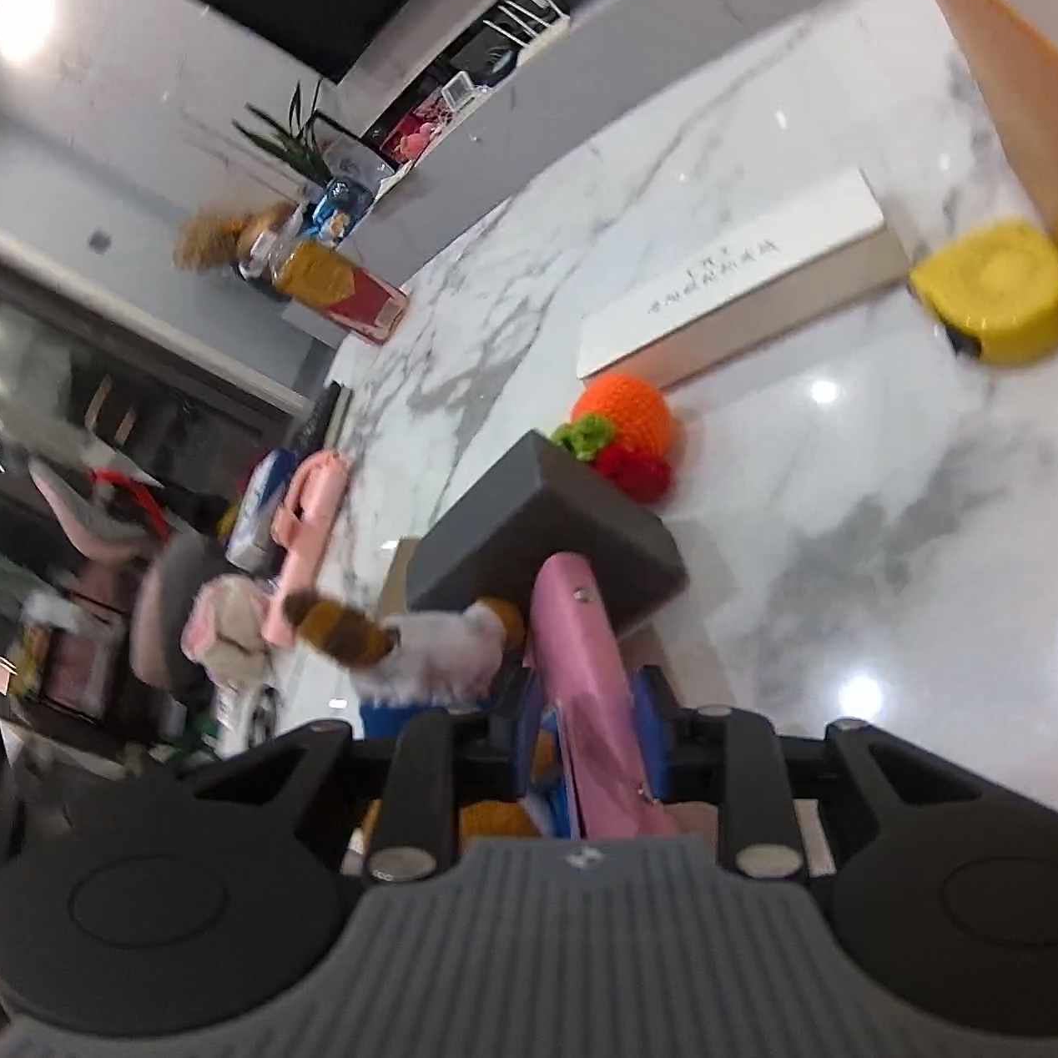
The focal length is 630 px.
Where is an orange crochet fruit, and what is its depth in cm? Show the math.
Position in the image: (636, 408)
Endpoints: (584, 390), (673, 431)
Span in the image = sqrt((673 - 584)**2 + (431 - 390)**2) = 98 px
Physical span ~ 4.1 cm
Depth = focal length * physical span / span in the image = 630 * 4.1 / 98 = 26.4 cm
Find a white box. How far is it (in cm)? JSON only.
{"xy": [826, 246], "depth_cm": 21.0}
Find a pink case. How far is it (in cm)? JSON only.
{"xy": [302, 525], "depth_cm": 51.5}
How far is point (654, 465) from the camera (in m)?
0.25
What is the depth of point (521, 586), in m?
0.21
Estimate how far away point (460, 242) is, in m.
0.61
